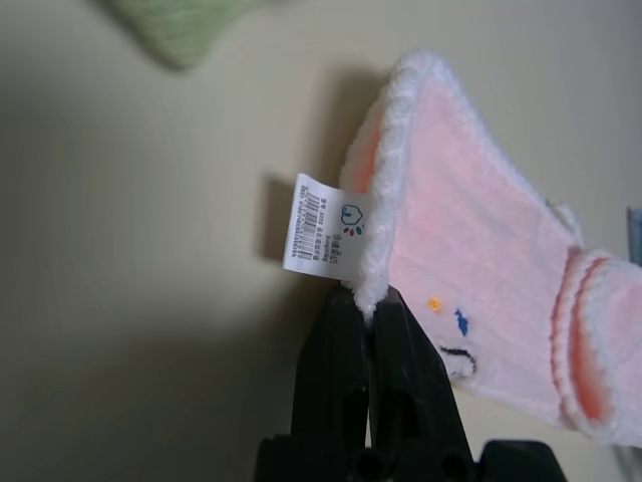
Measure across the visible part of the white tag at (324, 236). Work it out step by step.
Physical span ≈ 2.7 cm
Opposite edges: (318, 275), (333, 188)
Apparent span = sqrt((333 - 318)^2 + (275 - 188)^2) = 88 px
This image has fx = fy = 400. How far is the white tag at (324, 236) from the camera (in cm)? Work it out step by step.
Depth = focal length * physical span / apparent span = 400 * 2.7 / 88 = 12.3 cm
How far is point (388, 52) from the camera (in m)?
0.176
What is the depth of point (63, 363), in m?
0.087
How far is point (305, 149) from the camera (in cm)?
13.5
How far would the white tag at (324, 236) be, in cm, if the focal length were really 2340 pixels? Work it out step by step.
Depth = focal length * physical span / apparent span = 2340 * 2.7 / 88 = 71.8 cm
